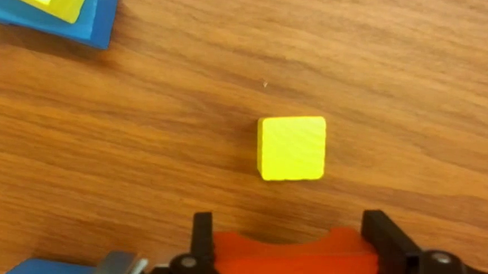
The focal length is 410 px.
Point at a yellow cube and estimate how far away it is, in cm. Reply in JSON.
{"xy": [292, 149], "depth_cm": 19.3}
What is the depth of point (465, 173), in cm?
22.1
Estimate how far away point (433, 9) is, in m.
0.207
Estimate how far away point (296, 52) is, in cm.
21.2
